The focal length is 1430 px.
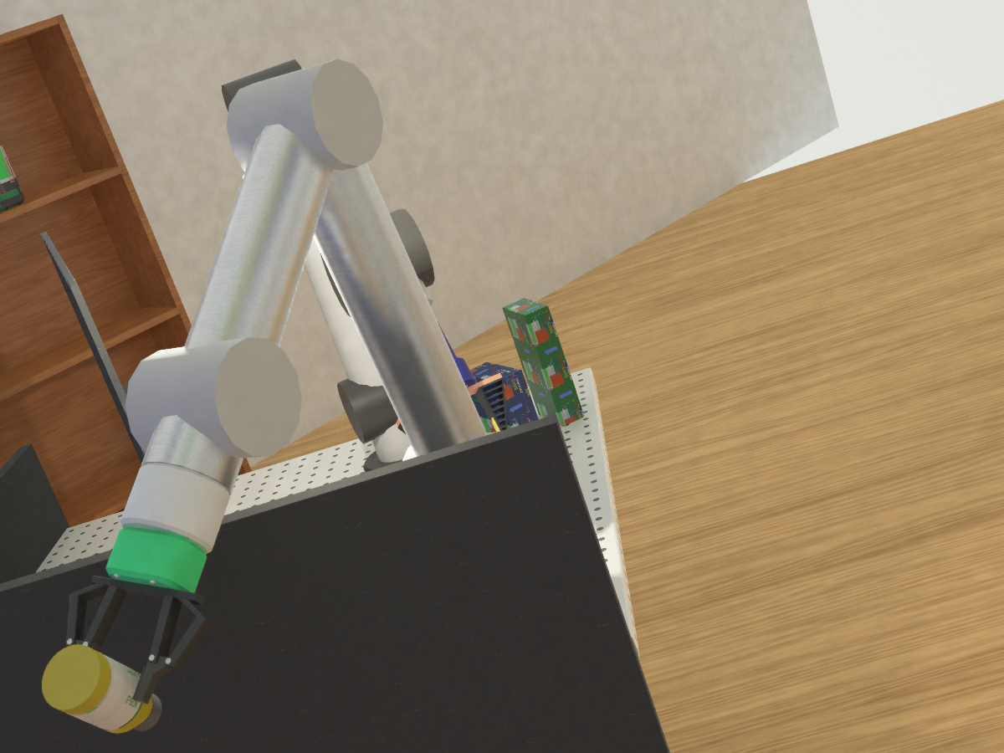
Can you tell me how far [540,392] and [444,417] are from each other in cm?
66.3

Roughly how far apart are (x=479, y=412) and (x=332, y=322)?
0.939ft

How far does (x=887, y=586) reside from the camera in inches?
108.15

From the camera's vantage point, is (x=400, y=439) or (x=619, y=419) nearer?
(x=400, y=439)

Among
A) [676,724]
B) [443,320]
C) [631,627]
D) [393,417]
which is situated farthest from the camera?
[443,320]

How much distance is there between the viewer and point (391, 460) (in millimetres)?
2014

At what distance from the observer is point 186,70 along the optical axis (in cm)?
451.8

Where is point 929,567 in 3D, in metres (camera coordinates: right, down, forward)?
(0.824, 0.369, 2.763)

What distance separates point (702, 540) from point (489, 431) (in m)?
1.481

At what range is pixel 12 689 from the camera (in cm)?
126.9

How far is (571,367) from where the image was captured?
15.082 ft

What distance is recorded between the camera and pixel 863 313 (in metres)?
4.194

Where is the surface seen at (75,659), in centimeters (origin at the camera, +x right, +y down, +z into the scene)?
(-31.1, 20.6, 104.4)

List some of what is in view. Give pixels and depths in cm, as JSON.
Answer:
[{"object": "bottle", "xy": [97, 690], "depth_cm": 103.1}]

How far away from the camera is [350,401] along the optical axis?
1.966 metres

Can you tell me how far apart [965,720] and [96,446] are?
68.09 inches

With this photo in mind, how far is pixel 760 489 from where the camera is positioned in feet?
10.903

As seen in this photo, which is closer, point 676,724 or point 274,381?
point 274,381
